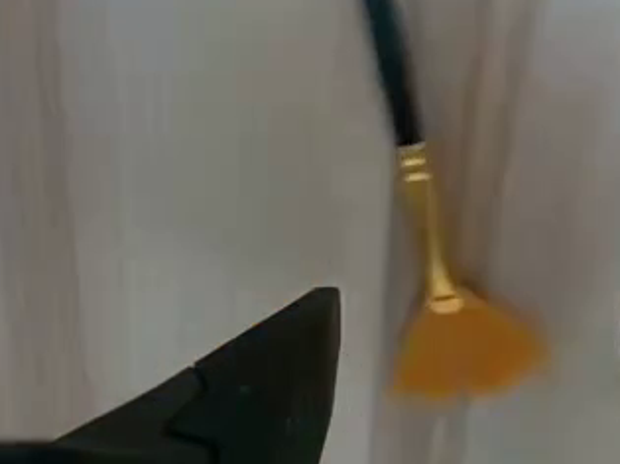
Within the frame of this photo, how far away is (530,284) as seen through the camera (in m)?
0.120

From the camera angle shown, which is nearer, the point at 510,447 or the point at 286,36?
the point at 286,36

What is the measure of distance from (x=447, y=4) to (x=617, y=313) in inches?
2.69

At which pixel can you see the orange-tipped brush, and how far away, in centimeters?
[422, 225], 11.9 centimeters

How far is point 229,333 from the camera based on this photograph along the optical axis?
5.18 inches

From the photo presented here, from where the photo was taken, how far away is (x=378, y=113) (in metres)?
0.113

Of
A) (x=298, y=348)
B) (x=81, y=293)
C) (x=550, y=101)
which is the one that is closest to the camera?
(x=298, y=348)

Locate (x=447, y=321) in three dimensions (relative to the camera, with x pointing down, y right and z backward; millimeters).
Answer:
(18, 27, -124)

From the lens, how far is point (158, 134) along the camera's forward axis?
0.120 metres

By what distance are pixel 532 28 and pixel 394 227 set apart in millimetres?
43

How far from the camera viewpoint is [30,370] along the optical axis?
139 millimetres

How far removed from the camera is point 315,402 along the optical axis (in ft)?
0.306

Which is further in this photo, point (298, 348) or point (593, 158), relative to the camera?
point (593, 158)

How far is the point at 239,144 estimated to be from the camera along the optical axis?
0.388ft

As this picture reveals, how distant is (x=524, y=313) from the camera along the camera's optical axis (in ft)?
0.401

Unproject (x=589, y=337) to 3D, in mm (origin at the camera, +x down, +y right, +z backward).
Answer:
(21, 56, -122)

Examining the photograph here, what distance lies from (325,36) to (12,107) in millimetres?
56
